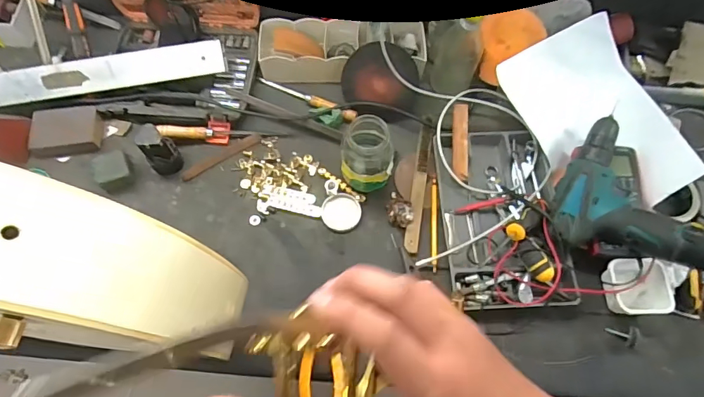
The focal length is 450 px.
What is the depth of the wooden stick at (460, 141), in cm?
70.3
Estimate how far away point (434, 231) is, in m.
0.673
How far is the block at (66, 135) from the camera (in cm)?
72.5
